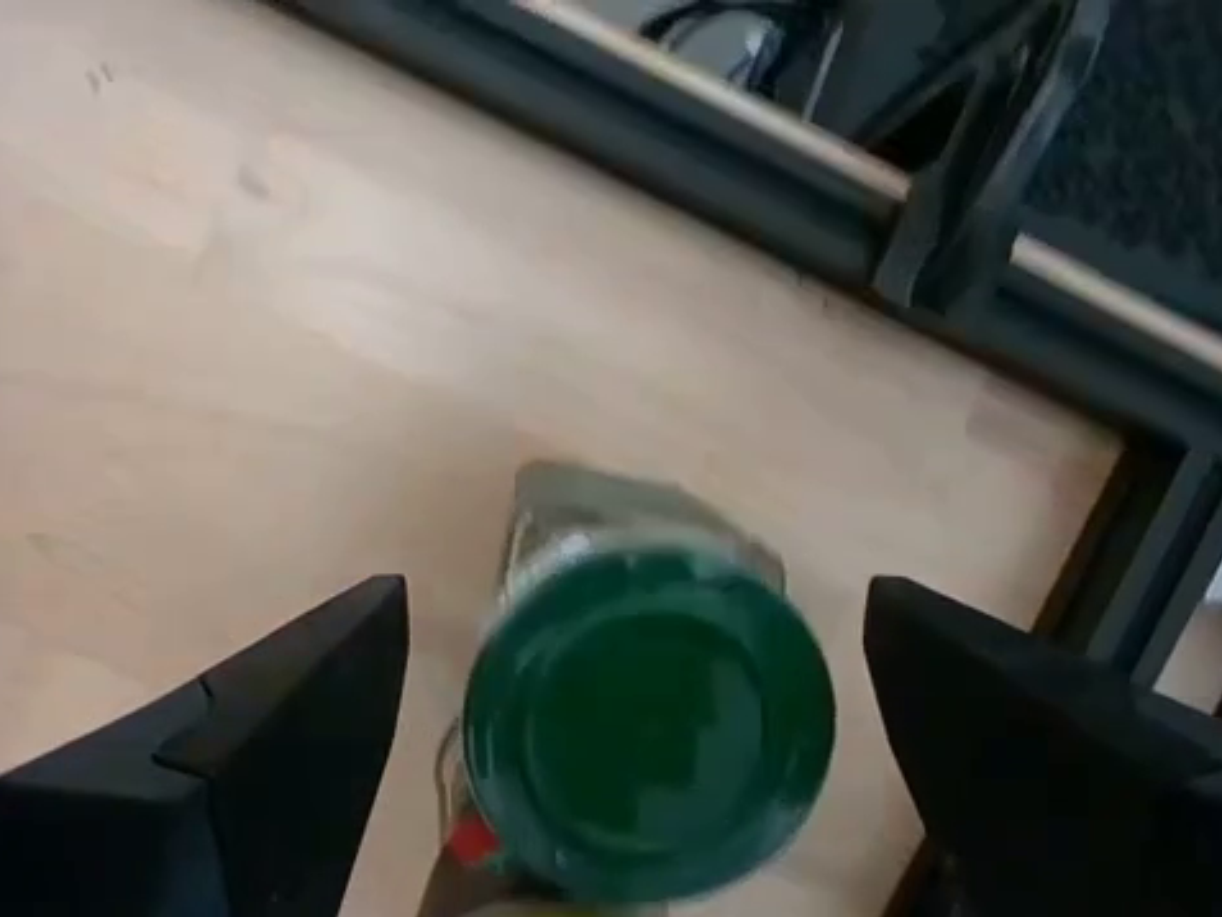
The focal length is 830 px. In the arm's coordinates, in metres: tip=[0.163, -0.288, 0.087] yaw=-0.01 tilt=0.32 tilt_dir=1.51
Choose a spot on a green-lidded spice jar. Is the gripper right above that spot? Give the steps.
Green-lidded spice jar: pixel (649, 723)
Where the gripper would land: (639, 607)
Offset right in the picture ≈ 0.000 m
Offset up in the picture ≈ -0.011 m
Picture right, in the arm's axes = (cos(yaw), sin(yaw)) = (cos(-0.01), sin(-0.01)) = (1.000, -0.010)
Picture up, in the arm's axes = (-sin(yaw), cos(yaw)) = (0.010, 1.000)
Move = offset right * picture right + offset up * picture up = 0.000 * (1.000, -0.010) + (-0.011) * (0.010, 1.000) = (0.000, -0.011) m
Goal = tip + move = (0.163, -0.288) + (0.000, -0.011) = (0.163, -0.299) m
Distance to move = sqrt(0.000^2 + (-0.011)^2) = 0.011 m
Lined up (within 0.02 m)? 0.011 < 0.02, so yes
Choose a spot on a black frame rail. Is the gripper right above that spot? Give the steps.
Black frame rail: pixel (813, 154)
Where the gripper would land: (639, 607)
Offset right in the picture ≈ 0.046 m
Offset up in the picture ≈ 0.084 m
Picture right, in the arm's axes = (cos(yaw), sin(yaw)) = (cos(-0.01), sin(-0.01)) = (1.000, -0.010)
Picture up, in the arm's axes = (-sin(yaw), cos(yaw)) = (0.010, 1.000)
Move = offset right * picture right + offset up * picture up = 0.046 * (1.000, -0.010) + 0.084 * (0.010, 1.000) = (0.047, 0.084) m
Goal = tip + move = (0.163, -0.288) + (0.047, 0.084) = (0.210, -0.204) m
Distance to move = sqrt(0.047^2 + 0.084^2) = 0.096 m
Lined up (within 0.02 m)? 0.096 >= 0.02, so no
